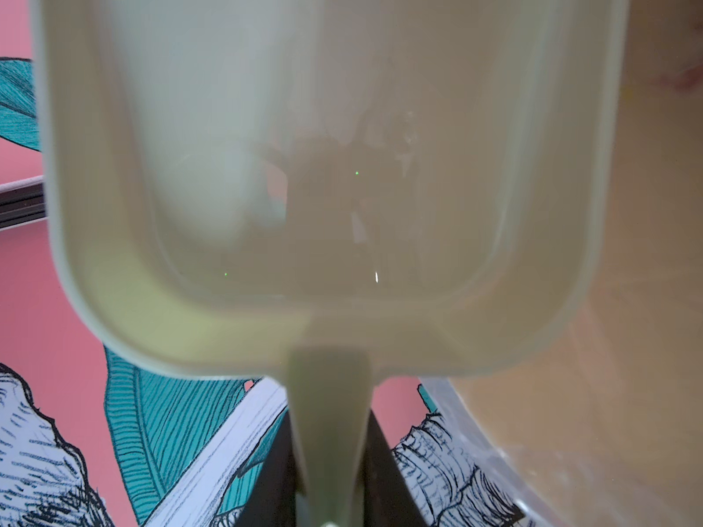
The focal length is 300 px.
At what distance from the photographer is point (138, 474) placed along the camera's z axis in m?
0.316

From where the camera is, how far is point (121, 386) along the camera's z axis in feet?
1.098

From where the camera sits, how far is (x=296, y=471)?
75 millimetres

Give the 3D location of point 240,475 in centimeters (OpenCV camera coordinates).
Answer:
(-12.9, 22.8, 33.9)

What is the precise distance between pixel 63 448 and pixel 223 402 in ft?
0.558

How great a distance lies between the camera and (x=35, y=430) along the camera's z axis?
1.002 feet

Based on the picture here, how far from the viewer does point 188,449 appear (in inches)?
13.12

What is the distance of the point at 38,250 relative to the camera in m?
0.357

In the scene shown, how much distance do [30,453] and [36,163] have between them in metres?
0.319

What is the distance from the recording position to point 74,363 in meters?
0.331

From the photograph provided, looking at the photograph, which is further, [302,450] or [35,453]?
[35,453]

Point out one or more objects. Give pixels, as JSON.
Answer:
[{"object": "pale green dustpan", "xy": [327, 182]}]

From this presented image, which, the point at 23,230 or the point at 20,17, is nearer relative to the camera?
the point at 20,17

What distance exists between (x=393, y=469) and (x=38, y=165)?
519mm

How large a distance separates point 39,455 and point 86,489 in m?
0.062

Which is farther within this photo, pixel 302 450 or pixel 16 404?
pixel 16 404

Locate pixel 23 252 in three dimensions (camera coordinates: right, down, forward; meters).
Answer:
(-0.428, -0.013, 0.352)

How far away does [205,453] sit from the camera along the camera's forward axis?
0.337 m
